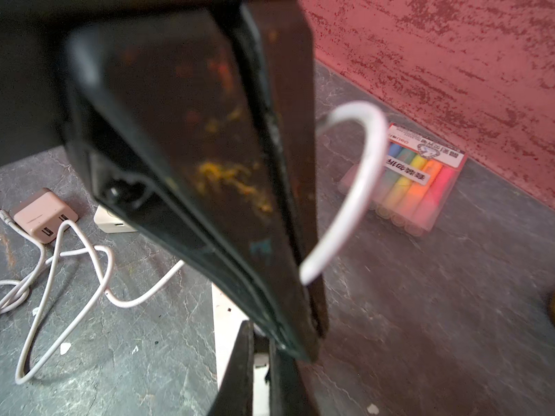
Centering the claw on the highlighter pack means moving it 7.7 inches to the right and 0.2 inches up.
The axial distance from the jaws to the highlighter pack is 7.9 inches.
